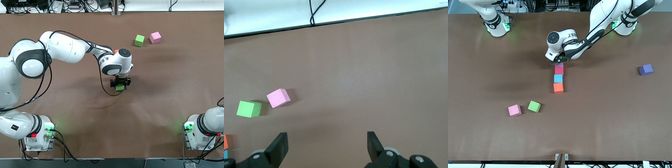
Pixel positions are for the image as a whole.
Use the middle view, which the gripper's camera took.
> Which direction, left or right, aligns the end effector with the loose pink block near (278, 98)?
left
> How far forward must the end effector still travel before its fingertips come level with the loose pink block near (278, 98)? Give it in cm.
38.7
